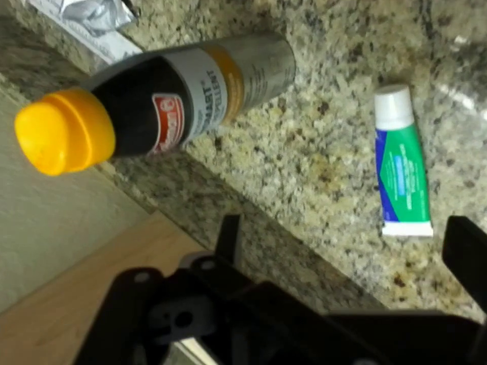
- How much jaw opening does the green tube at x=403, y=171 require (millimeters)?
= 32
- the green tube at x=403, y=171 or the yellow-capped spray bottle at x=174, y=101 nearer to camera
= yellow-capped spray bottle
